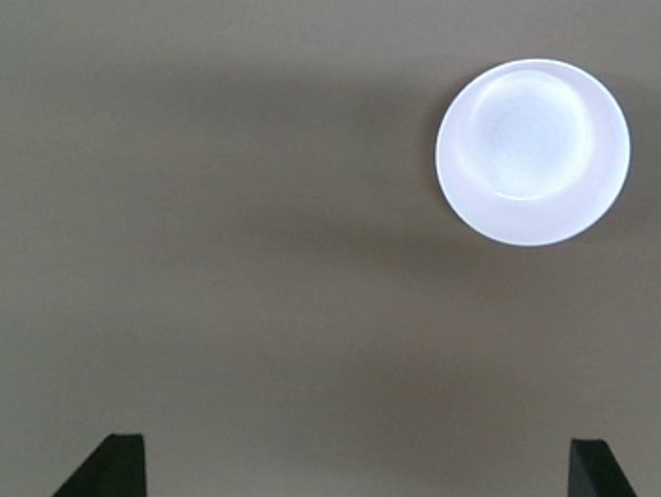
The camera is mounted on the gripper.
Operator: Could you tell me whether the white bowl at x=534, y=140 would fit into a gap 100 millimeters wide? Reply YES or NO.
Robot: NO
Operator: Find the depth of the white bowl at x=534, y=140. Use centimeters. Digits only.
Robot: 48.3
